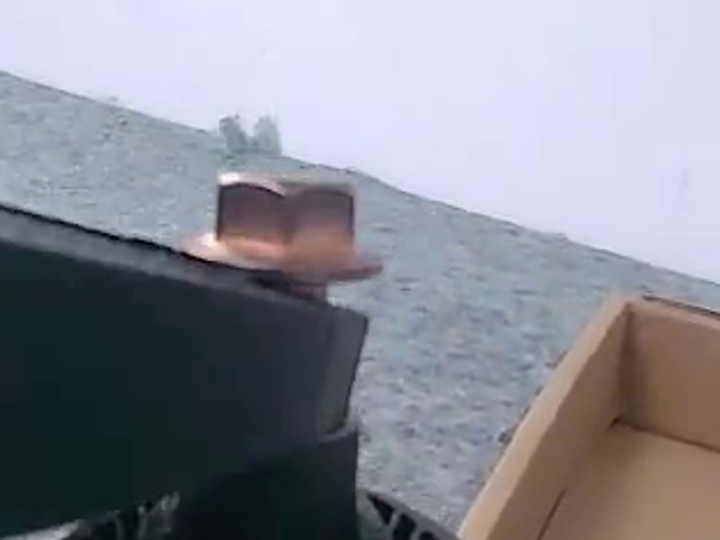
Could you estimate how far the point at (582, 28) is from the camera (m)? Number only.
0.437
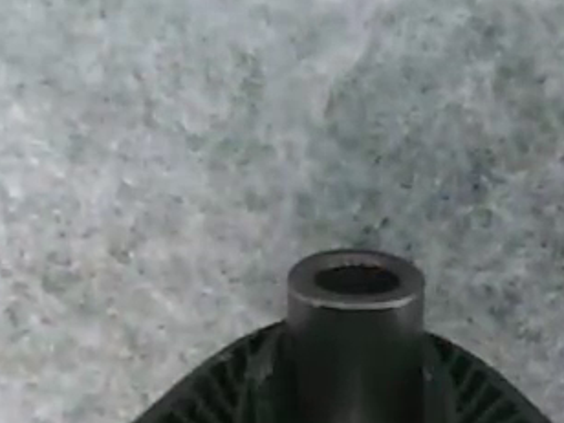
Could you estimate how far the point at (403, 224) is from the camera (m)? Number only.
0.132
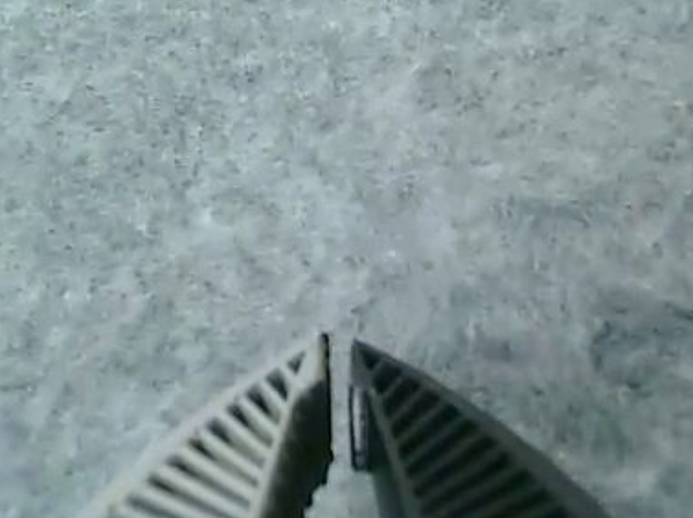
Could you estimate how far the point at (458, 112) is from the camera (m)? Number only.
0.209
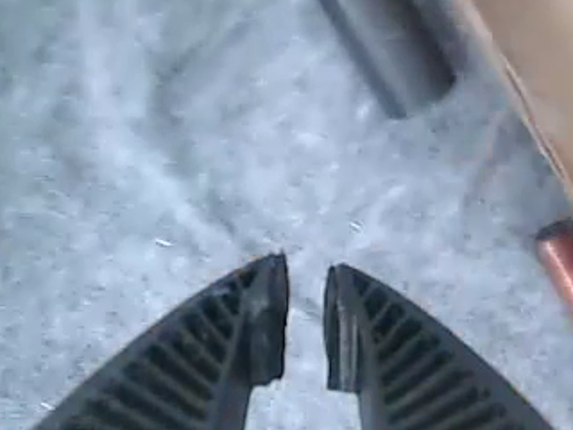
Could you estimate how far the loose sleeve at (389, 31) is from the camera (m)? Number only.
0.175
